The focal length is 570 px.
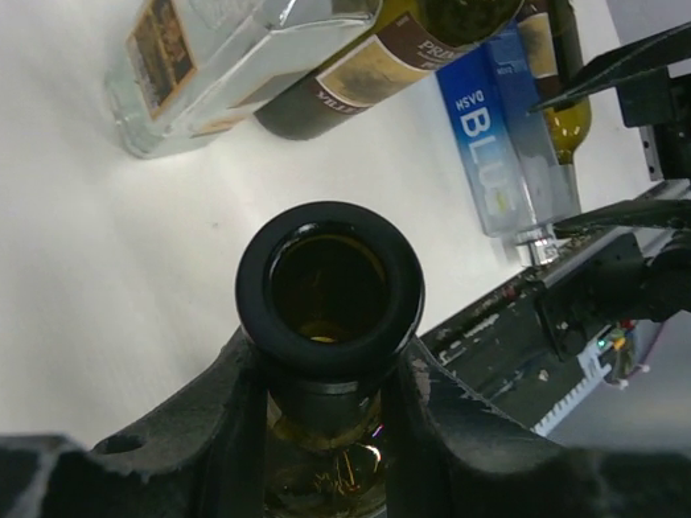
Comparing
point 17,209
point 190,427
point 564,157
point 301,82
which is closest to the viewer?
point 190,427

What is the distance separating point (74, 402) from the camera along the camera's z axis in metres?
0.32

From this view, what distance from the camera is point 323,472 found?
132mm

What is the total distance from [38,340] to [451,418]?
0.994 ft

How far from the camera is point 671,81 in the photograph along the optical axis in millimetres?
397

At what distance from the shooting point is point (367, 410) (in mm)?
116

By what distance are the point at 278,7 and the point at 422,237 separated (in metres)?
0.31

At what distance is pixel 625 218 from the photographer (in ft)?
1.34

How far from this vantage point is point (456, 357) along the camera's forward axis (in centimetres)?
49.4

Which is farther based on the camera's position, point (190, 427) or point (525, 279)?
point (525, 279)

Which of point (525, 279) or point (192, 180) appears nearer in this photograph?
point (192, 180)

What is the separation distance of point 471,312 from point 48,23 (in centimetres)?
39.0

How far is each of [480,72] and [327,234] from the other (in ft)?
1.45

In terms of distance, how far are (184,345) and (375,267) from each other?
29.8 cm

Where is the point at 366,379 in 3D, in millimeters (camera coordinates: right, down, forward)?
(3, 20, 94)

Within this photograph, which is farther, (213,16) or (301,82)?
(301,82)

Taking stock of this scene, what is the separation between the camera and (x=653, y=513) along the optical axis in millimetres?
32

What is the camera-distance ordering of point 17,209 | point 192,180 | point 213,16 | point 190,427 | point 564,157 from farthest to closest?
1. point 564,157
2. point 192,180
3. point 17,209
4. point 213,16
5. point 190,427

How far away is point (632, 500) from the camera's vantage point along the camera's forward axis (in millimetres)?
33

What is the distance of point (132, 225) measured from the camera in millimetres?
353

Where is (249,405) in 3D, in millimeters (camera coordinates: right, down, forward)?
(-15, 22, 86)

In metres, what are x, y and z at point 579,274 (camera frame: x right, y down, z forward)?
(0.238, 0.015, 0.586)

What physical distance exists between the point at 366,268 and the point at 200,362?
0.30m
